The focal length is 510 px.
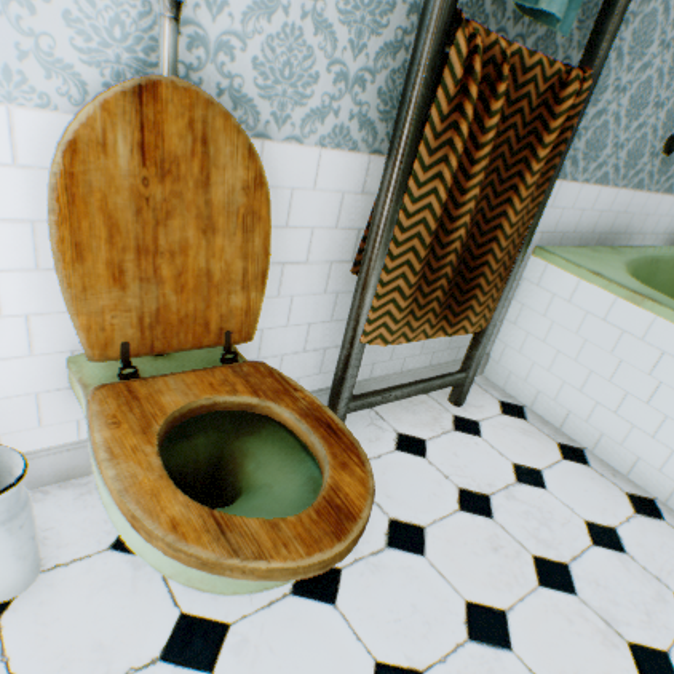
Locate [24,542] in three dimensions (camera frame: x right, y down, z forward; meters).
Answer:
(-0.82, 0.55, 1.34)

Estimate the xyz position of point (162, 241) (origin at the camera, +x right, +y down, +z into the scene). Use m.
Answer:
(-0.46, -0.24, 1.42)

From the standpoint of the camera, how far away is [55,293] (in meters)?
1.49

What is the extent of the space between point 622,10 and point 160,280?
6.31 feet

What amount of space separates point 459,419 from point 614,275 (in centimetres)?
110

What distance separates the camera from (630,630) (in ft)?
5.41

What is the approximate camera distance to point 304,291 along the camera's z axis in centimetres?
201

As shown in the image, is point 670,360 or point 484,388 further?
point 484,388

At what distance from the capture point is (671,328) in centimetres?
229

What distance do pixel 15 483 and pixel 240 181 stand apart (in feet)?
3.18

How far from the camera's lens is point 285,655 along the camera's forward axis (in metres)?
1.36

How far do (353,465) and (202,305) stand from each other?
2.15 ft

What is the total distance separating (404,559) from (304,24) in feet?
5.62

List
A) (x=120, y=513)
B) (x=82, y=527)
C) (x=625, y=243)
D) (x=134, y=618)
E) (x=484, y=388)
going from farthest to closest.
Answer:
(x=625, y=243) → (x=484, y=388) → (x=82, y=527) → (x=134, y=618) → (x=120, y=513)

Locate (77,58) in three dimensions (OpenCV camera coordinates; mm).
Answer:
(-591, -629, 1294)

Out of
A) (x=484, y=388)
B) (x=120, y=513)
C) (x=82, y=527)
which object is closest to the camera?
(x=120, y=513)

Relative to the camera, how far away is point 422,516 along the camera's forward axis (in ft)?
6.41

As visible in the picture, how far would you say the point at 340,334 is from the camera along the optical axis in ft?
7.38

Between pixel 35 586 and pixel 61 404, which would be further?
pixel 61 404

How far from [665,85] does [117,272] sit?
294 cm

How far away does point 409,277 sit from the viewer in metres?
1.94

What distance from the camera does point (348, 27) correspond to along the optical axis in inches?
64.4

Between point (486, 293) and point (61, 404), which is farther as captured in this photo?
point (486, 293)
